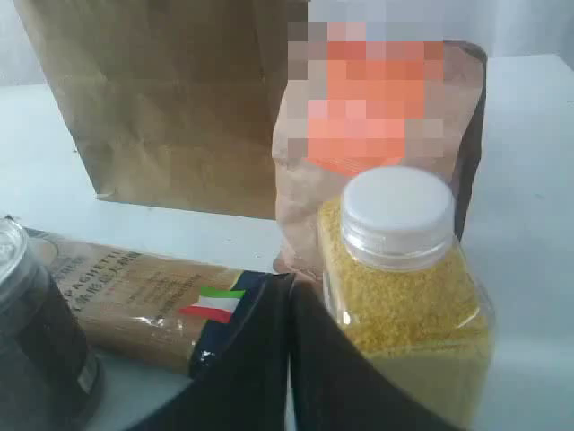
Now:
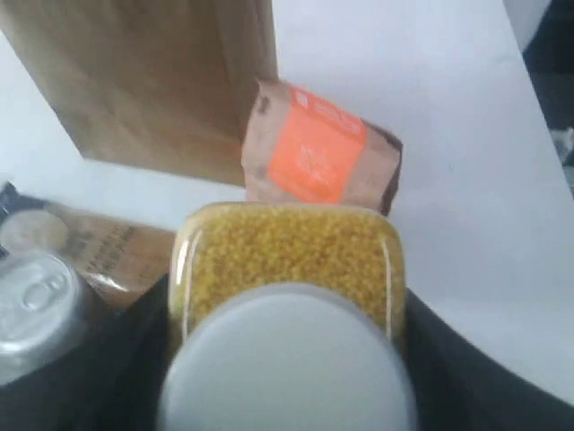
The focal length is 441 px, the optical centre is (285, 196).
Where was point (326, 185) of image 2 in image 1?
[380, 147]
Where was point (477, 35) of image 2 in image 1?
[540, 85]
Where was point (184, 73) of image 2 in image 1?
[210, 59]
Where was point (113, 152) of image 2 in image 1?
[132, 188]
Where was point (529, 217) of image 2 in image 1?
out of view
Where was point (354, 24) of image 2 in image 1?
hidden
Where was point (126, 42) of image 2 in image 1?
[150, 24]
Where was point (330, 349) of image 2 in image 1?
moved
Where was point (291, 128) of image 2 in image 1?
[333, 87]
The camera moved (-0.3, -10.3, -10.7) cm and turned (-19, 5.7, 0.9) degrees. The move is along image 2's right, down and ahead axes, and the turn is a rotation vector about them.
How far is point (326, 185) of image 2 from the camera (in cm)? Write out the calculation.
In image 1: (380, 147)
Lens distortion: small
Corrected for the turn = (380, 147) rotated by (19, -5.7, -0.9) degrees = (340, -12)
Parallax in y = -12 - 185 = -197 px
Pixels from centre = -12 - 196 = -208 px
Depth = (focal length · move down - pixels from centre · move ahead) / parallax = (441 · (-10.3) - (-208) · (-10.7)) / (-197) = (-4542.3 - 2225.6) / (-197) = -6767.9 / (-197) = 34.4 cm
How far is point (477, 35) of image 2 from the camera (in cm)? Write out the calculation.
In image 1: (540, 85)
Lens distortion: small
Corrected for the turn = (540, 85) rotated by (19, -5.7, -0.9) degrees = (515, -84)
Parallax in y = -84 - 35 = -119 px
Pixels from centre = -84 - 196 = -280 px
Depth = (focal length · move down - pixels from centre · move ahead) / parallax = (441 · (-10.3) - (-280) · (-10.7)) / (-119) = (-4542.3 - 2996) / (-119) = -7538.3 / (-119) = 63.3 cm
